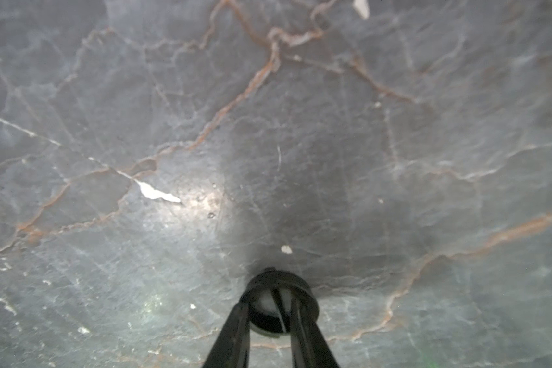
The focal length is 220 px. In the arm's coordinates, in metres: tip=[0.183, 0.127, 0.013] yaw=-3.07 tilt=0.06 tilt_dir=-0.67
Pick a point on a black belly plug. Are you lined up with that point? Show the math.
Black belly plug: pixel (276, 307)
Where the gripper would land: (270, 305)
Gap right in the image: about 0.002 m
Gap up in the image: about 0.000 m
Image right, in the arm's axes = (cos(yaw), sin(yaw)) = (cos(-3.07), sin(-3.07)) = (-0.997, -0.072)
Image up, in the arm's axes = (-sin(yaw), cos(yaw)) = (0.072, -0.997)
Move = gap right * image right + gap up * image up = 0.002 * (-0.997, -0.072) + 0.000 * (0.072, -0.997) = (-0.002, 0.000) m
New position = tip + move = (0.183, 0.127) + (-0.002, 0.000) = (0.181, 0.127) m
Length of the move = sqrt((-0.002)^2 + 0.000^2) = 0.002 m
Lined up (within 0.02 m)? 0.002 < 0.02, so yes
